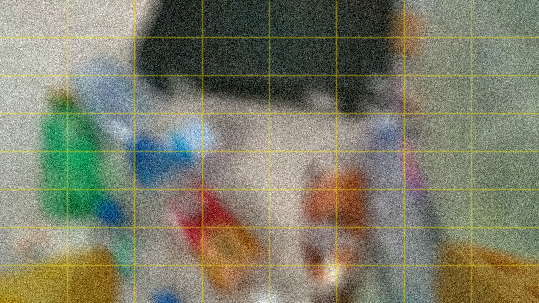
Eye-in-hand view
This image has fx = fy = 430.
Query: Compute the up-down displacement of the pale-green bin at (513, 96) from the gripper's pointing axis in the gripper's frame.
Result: 9 mm up in the tool frame.
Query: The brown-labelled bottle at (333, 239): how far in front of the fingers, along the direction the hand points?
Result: Roughly 211 mm.
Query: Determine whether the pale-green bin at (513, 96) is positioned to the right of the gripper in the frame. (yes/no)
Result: Yes
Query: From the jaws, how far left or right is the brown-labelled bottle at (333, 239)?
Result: For the brown-labelled bottle at (333, 239): 53 mm right.
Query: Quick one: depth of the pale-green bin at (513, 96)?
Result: I'd say 152 mm.
